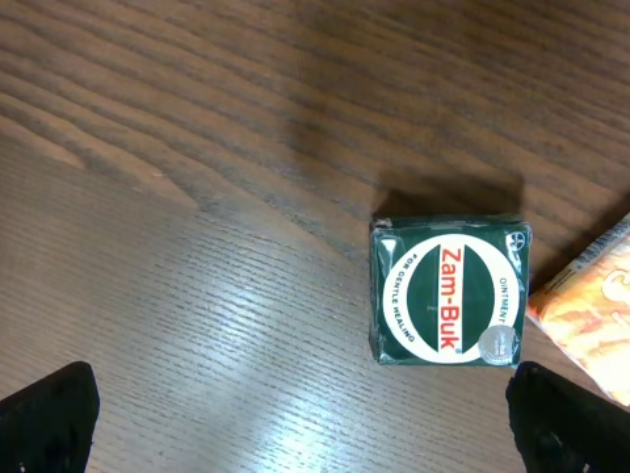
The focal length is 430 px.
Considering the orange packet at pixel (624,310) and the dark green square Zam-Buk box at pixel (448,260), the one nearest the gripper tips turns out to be the dark green square Zam-Buk box.
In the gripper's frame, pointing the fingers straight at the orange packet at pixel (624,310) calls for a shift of 129 mm right and 27 mm down.
